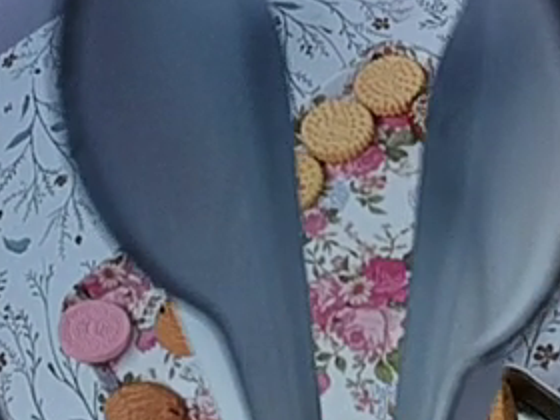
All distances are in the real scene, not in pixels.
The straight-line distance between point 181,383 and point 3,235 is 0.198m.
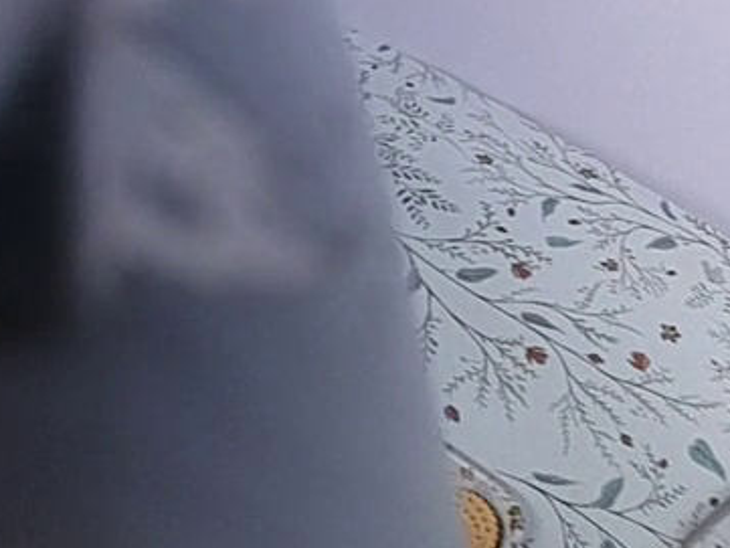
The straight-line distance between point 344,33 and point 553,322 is 0.414m.
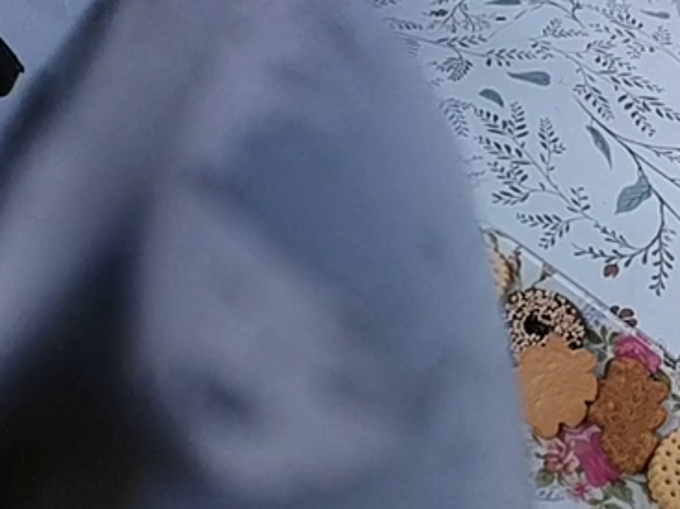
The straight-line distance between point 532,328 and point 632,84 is 0.244m.
